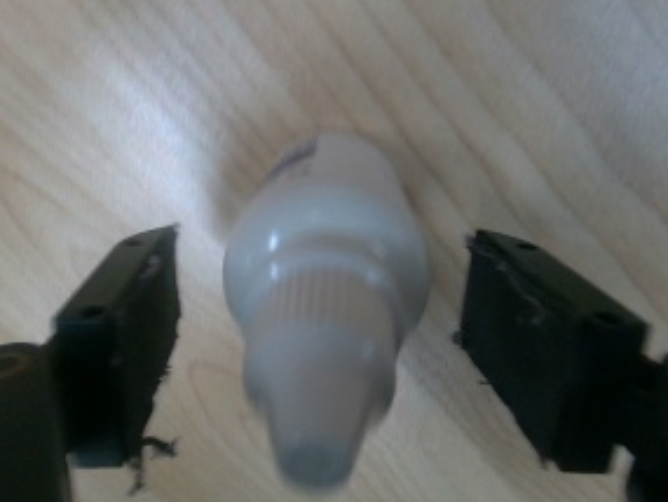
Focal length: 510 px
How far does the camera sit from the small bottle at pixel 326,301? Reply in plain English. Answer: I'd estimate 6.7 cm.
Would the spot at pixel 141,50 be farther from the viewpoint than the spot at pixel 319,170? Answer: Yes.
depth from camera for the spot at pixel 329,263
Reply in plain English. Answer: Roughly 7.1 cm from the viewpoint.
